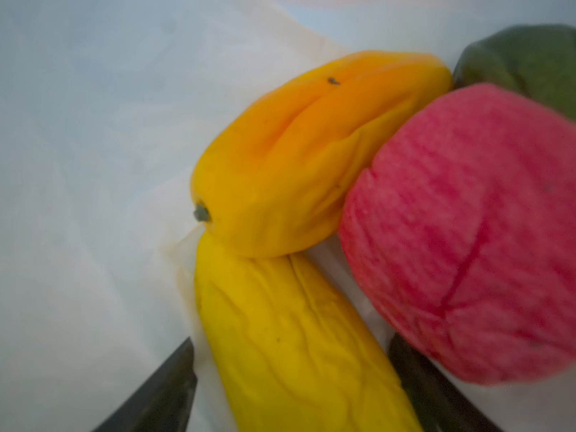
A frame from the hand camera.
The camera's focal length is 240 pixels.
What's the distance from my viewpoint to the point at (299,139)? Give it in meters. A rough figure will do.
The depth of the point at (299,139) is 0.07 m.
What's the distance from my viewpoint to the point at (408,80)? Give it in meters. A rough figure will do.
The depth of the point at (408,80) is 0.08 m.
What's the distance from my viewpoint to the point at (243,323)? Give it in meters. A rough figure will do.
The depth of the point at (243,323) is 0.08 m.
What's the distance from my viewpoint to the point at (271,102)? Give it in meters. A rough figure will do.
The depth of the point at (271,102) is 0.08 m.
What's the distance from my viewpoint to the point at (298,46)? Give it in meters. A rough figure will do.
The depth of the point at (298,46) is 0.15 m.
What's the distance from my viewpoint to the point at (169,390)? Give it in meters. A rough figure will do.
The depth of the point at (169,390) is 0.07 m.
